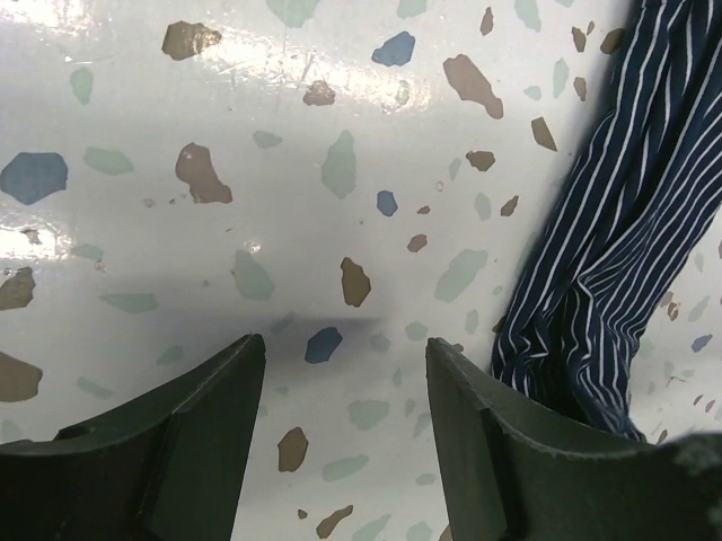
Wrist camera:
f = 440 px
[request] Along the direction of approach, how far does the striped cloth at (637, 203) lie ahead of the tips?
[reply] approximately 2.3 inches
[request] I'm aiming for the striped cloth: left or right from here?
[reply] right
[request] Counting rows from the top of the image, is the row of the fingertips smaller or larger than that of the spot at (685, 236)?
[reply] larger
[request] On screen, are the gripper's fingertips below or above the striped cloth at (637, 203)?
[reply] below
